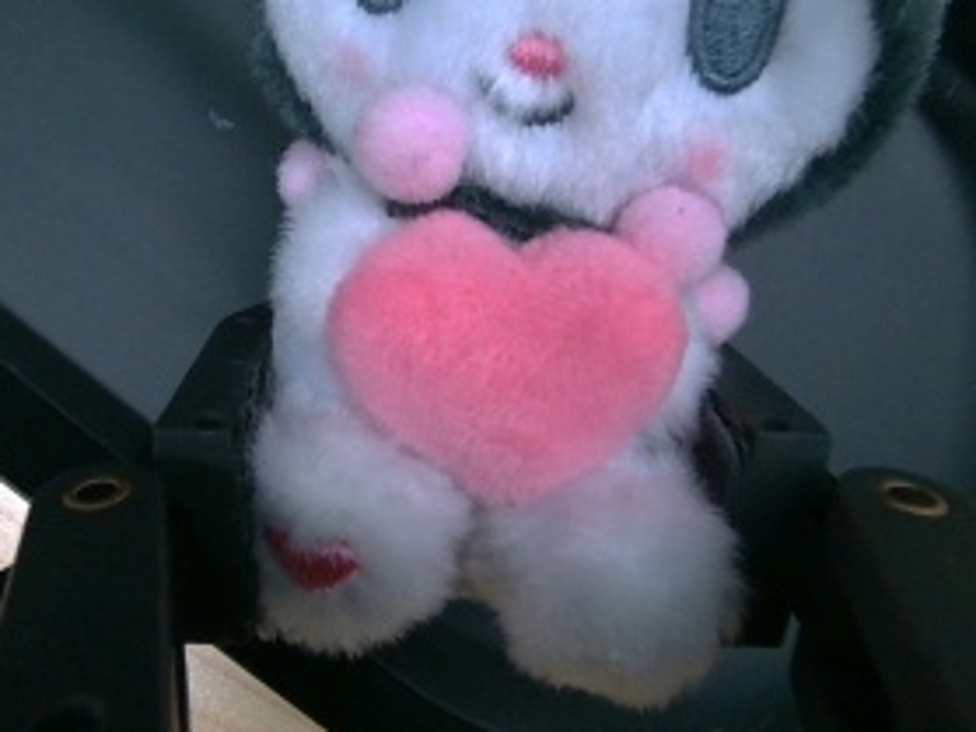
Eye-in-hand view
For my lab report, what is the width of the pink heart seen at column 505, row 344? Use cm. The pink heart seen at column 505, row 344: about 2.8 cm.
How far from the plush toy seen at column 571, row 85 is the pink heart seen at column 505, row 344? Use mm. Around 21 mm.
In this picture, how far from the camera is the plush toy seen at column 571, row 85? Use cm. The depth is 5.9 cm.
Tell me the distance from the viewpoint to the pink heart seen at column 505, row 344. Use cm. Estimated at 6.2 cm.
